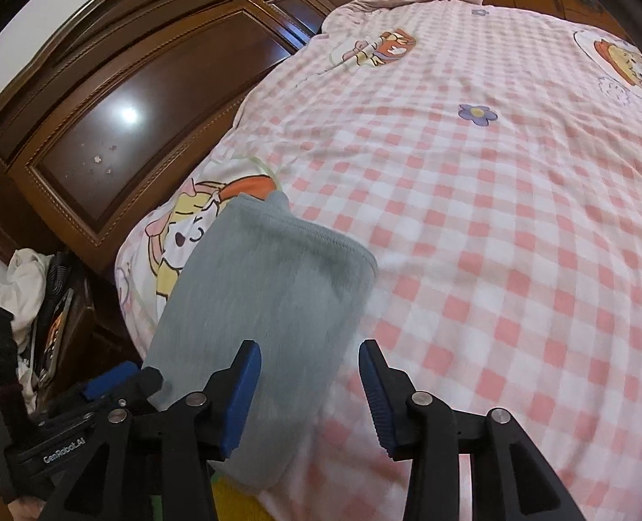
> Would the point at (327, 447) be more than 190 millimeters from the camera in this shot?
No
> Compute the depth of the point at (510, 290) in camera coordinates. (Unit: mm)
~147 millimeters
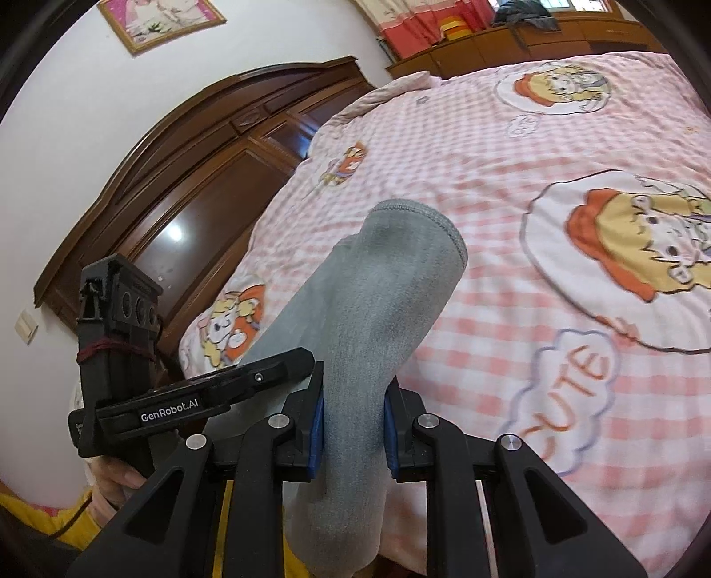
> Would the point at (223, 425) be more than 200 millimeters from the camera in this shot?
No
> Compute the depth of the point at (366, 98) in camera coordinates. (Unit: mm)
~946 millimeters
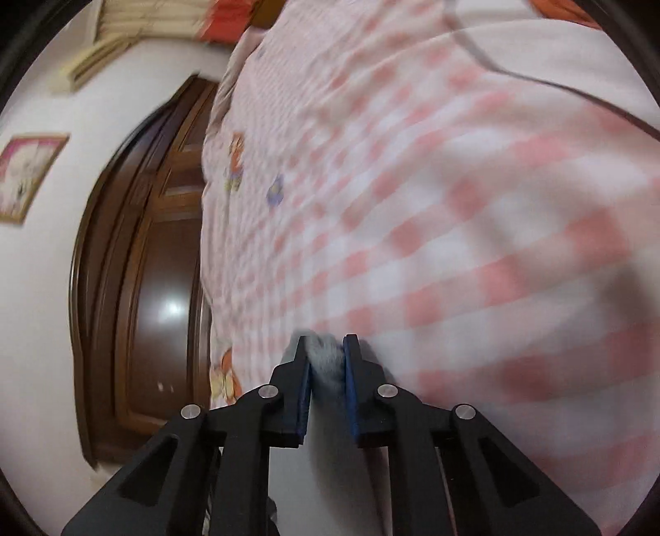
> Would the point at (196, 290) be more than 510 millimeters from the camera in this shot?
Yes
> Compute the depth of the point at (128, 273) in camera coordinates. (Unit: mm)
~653 millimeters
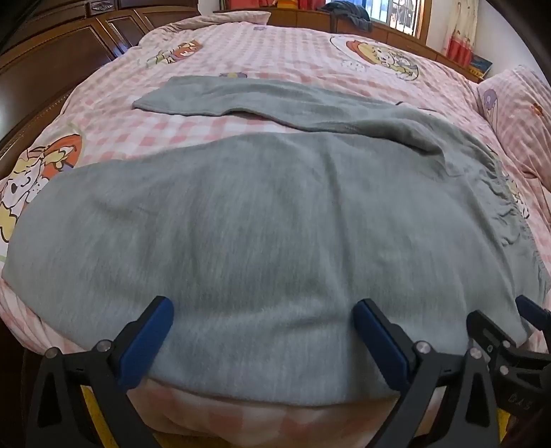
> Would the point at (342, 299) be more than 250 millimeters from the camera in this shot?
No
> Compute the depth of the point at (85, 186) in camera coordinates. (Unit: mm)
~132 millimeters
